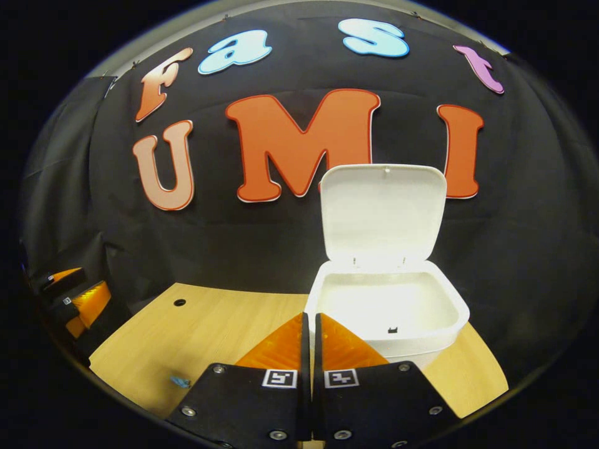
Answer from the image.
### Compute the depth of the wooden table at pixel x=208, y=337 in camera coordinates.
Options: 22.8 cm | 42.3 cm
42.3 cm

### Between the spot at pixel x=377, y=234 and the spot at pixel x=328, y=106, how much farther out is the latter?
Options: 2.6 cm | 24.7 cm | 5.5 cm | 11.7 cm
11.7 cm

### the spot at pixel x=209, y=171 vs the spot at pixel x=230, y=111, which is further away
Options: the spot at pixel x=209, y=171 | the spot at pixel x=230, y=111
the spot at pixel x=209, y=171

